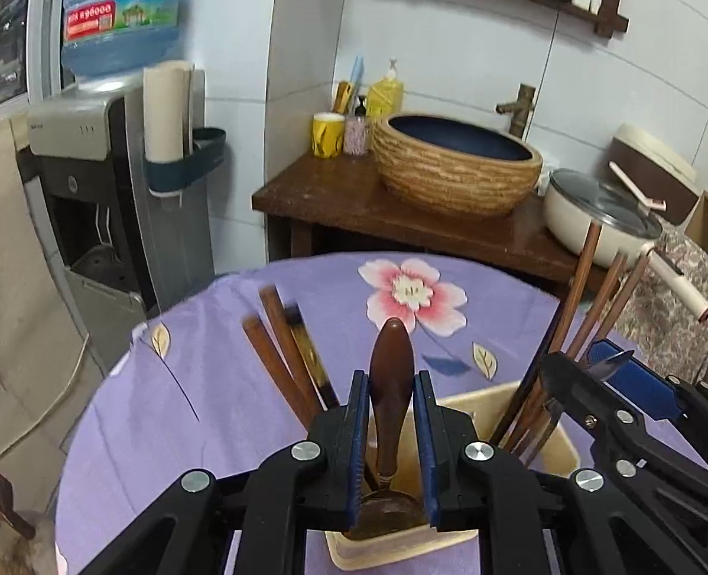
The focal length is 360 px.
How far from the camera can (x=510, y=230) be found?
70.1cm

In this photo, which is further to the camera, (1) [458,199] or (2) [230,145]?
(2) [230,145]

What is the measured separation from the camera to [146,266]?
67.0 centimetres

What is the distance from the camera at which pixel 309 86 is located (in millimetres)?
823

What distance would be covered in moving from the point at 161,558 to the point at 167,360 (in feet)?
1.197

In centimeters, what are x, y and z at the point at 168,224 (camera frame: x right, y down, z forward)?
(-40.2, -13.3, 70.3)

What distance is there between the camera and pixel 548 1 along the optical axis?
23.43 inches

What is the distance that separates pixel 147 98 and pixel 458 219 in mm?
632

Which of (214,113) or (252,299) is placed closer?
(252,299)

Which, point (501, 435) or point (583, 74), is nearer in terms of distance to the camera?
point (501, 435)

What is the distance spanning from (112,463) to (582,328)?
40.6 centimetres

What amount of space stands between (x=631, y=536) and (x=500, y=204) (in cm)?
69.8

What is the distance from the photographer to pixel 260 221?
83.7cm

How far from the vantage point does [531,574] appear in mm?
40

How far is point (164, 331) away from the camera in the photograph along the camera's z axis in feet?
1.313

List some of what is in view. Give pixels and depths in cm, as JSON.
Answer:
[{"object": "dark wooden spoon", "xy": [390, 379], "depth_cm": 11.4}, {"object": "cream plastic utensil caddy", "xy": [558, 447], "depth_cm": 17.8}]

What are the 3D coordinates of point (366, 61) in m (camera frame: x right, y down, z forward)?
(0.021, -0.648, 0.899)

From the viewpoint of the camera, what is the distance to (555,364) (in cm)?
13.4
